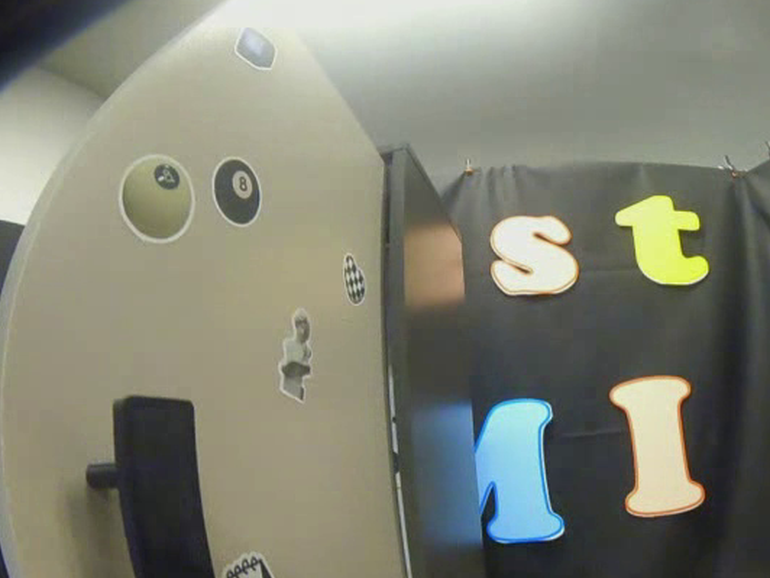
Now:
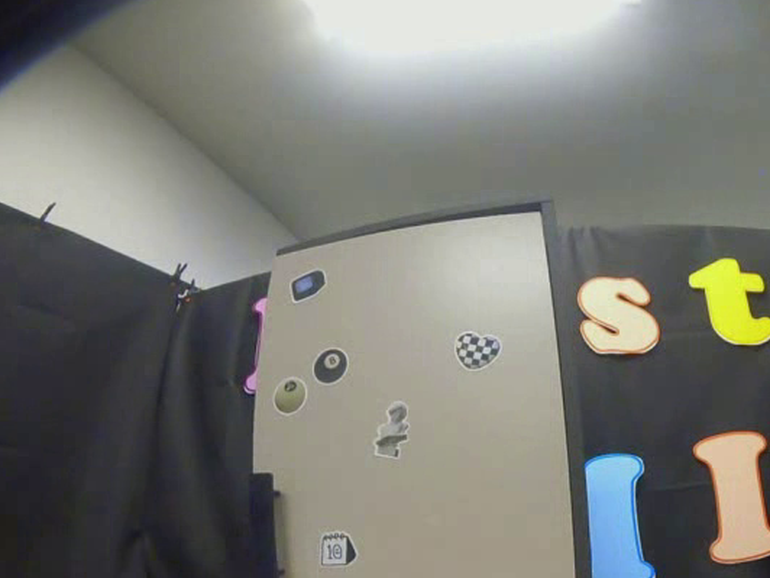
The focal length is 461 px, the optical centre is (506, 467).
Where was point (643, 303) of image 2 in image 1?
[562, 241]
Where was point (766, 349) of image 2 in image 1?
[697, 290]
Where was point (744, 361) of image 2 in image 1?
[672, 302]
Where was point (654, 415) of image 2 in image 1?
[568, 357]
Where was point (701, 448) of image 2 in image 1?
[617, 393]
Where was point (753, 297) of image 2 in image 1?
[686, 236]
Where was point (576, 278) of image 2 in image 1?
[491, 218]
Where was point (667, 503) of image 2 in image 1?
[579, 450]
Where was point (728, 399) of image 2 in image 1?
[651, 341]
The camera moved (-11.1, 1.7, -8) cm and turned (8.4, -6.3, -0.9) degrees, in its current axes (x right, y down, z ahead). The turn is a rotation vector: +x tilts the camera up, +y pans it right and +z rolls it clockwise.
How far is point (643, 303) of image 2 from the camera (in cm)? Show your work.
In image 1: (562, 241)
Lens distortion: too large to triangulate
Estimated depth ≈ 99.9 cm
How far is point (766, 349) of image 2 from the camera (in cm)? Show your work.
In image 1: (697, 290)
Lens distortion: too large to triangulate
Estimated depth ≈ 94.8 cm
